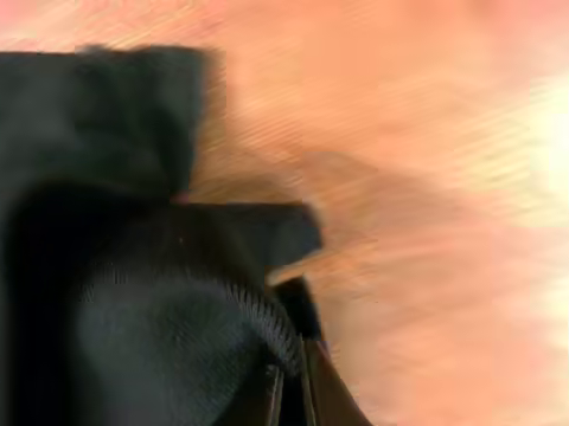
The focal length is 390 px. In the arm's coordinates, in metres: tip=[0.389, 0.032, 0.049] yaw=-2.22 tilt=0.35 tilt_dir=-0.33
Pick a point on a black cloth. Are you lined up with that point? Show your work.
Black cloth: pixel (106, 317)
Going straight down, the gripper lands at: (316, 283)
Offset right in the picture ≈ -0.074 m
Offset up in the picture ≈ -0.008 m
Picture right, in the arm's axes = (cos(yaw), sin(yaw)) = (cos(-2.22), sin(-2.22)) = (-0.605, -0.797)
Picture up, in the arm's axes = (-sin(yaw), cos(yaw)) = (0.797, -0.605)
Move = offset right × picture right + offset up × picture up = -0.074 × (-0.605, -0.797) + (-0.008) × (0.797, -0.605) = (0.038, 0.064) m
Target = tip + move = (0.389, 0.032) + (0.038, 0.064) = (0.427, 0.096) m
Distance to move = √(0.038² + 0.064²) = 0.074 m
Lined up (within 0.02 m)? 0.074 ≥ 0.02, so no
